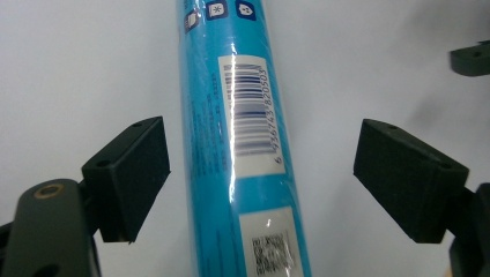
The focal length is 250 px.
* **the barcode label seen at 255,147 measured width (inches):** 0.9
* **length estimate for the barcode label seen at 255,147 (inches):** 2.4
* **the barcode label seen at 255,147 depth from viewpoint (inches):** 4.5
